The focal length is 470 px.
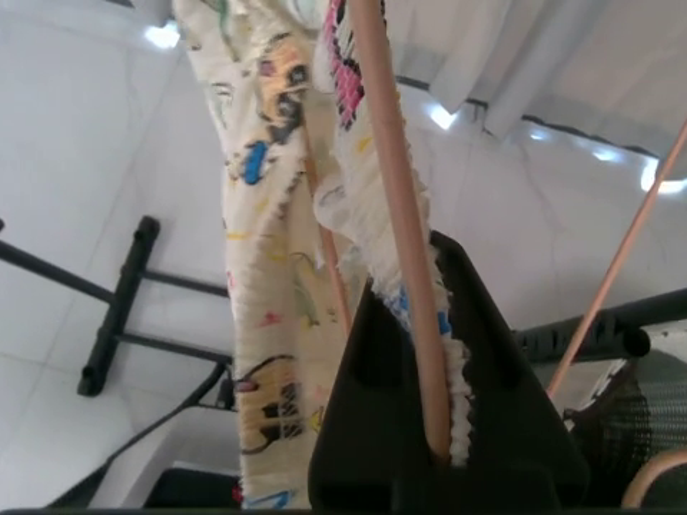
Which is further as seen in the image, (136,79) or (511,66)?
(136,79)

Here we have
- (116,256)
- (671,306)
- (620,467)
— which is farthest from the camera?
(116,256)

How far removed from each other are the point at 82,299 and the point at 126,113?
1.540 feet

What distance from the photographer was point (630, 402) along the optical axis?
0.94 metres

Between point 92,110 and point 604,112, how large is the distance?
1281 millimetres

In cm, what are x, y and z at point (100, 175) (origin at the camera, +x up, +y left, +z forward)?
(19.6, 57.4, 114.3)

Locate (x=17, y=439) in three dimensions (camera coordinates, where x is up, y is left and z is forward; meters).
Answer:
(-0.371, 0.658, 0.982)

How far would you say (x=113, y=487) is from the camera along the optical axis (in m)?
0.78

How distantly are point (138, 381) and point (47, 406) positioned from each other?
0.18 metres

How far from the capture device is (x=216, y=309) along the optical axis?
1074mm

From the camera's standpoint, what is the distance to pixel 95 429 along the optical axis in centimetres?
99.3

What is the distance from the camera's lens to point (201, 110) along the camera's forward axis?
1199 mm

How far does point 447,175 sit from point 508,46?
1.095 ft

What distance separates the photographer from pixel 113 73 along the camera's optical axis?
121.5cm

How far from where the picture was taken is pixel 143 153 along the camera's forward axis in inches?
45.82

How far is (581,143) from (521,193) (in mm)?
238

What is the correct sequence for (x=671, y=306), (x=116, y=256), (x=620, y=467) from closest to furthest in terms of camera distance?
(x=671, y=306) → (x=620, y=467) → (x=116, y=256)

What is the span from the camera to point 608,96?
107.1 centimetres

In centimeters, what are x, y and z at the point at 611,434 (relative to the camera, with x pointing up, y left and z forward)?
(-39.3, -59.6, 98.1)

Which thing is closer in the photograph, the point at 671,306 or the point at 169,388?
the point at 671,306

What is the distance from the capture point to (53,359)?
3.368 feet

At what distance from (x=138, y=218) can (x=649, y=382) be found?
1.18 metres

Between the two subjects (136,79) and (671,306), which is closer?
(671,306)
